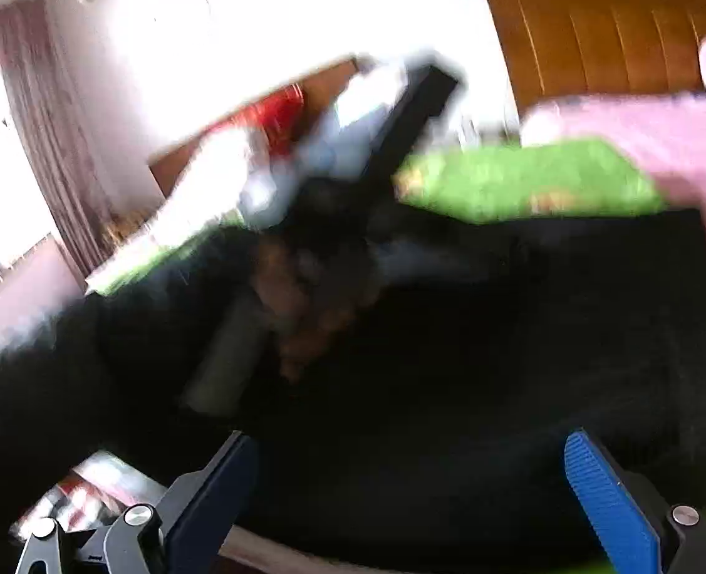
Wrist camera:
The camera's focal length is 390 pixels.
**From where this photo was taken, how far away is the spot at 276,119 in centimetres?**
156 cm.

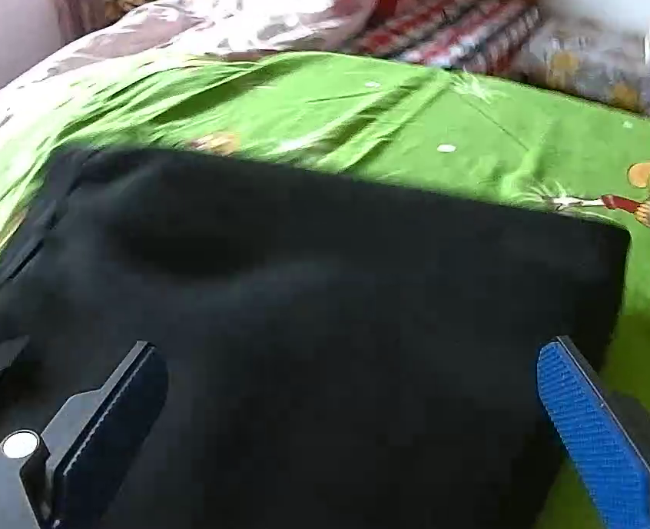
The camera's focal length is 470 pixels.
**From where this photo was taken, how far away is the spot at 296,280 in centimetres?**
21 cm.

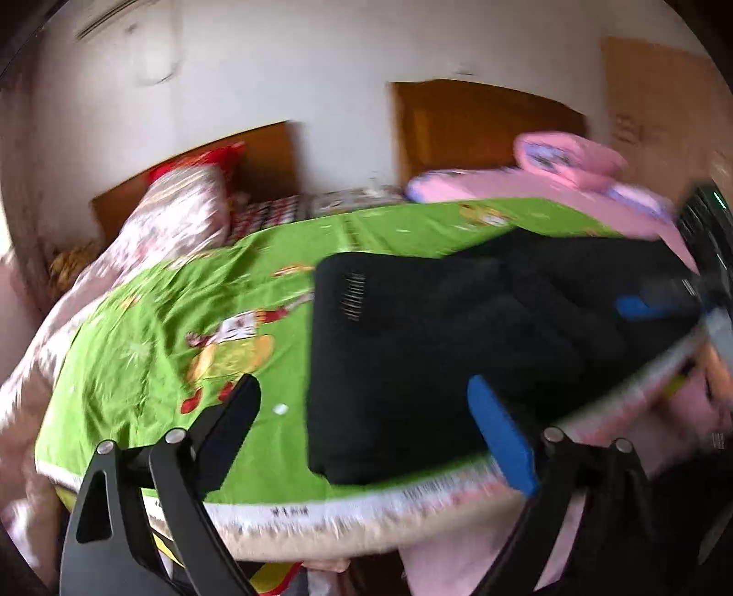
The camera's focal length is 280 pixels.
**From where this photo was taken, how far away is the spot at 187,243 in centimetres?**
88 cm.

